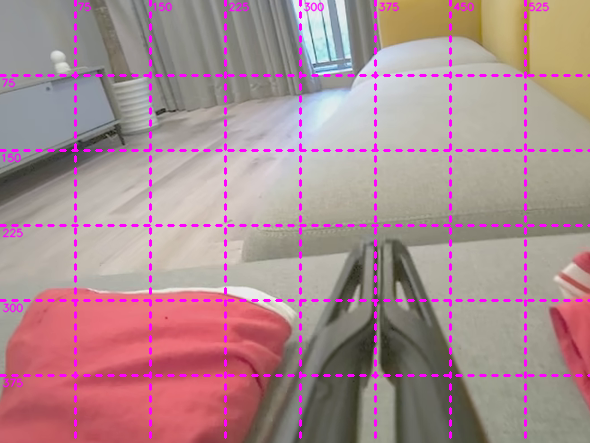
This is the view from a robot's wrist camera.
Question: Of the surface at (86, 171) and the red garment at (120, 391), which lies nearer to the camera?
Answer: The red garment at (120, 391)

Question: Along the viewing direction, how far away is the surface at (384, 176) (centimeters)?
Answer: ~59 centimetres

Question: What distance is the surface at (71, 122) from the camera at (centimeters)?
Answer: ~268 centimetres

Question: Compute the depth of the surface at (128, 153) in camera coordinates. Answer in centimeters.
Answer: ~284 centimetres

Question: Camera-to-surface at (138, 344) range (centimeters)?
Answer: ~25 centimetres

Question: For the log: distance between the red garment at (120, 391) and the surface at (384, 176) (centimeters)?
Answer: ~44 centimetres

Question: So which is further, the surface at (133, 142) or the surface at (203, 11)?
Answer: The surface at (203, 11)

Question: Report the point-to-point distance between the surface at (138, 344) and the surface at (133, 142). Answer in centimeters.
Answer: ~304 centimetres

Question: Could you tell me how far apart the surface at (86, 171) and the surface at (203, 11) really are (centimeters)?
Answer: ~179 centimetres

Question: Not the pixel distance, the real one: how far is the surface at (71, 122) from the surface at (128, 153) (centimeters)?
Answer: ~32 centimetres

